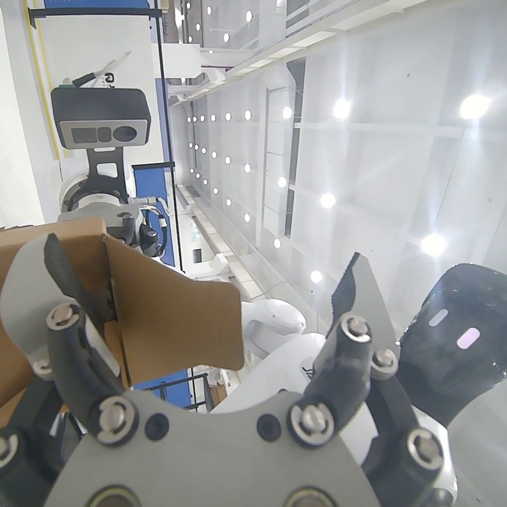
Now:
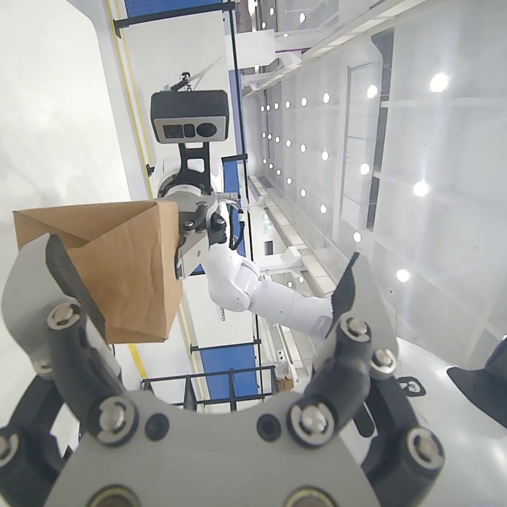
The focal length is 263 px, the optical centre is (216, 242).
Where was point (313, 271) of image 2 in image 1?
[240, 277]
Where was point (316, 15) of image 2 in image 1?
[239, 37]
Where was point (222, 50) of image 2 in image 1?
[148, 57]
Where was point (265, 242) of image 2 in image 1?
[194, 250]
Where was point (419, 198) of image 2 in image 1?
[326, 209]
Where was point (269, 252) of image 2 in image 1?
[198, 260]
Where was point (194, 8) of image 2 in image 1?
[119, 9]
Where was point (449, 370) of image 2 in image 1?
hidden
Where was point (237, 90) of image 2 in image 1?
[164, 98]
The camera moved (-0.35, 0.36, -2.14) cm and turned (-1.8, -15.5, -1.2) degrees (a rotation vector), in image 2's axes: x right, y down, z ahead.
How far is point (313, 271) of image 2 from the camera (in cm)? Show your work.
Same point in image 1: (240, 277)
Lens distortion: small
With the camera's turn undone = (240, 277) rotated by (1.8, 15.5, 1.2) degrees = (314, 272)
Shift in x = 314 − 313 = 1 px, too small to triangulate
Depth ≈ 632.9 cm
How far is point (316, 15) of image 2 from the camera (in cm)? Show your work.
Same point in image 1: (239, 37)
Lens distortion: too large to triangulate
Depth ≈ 511.1 cm
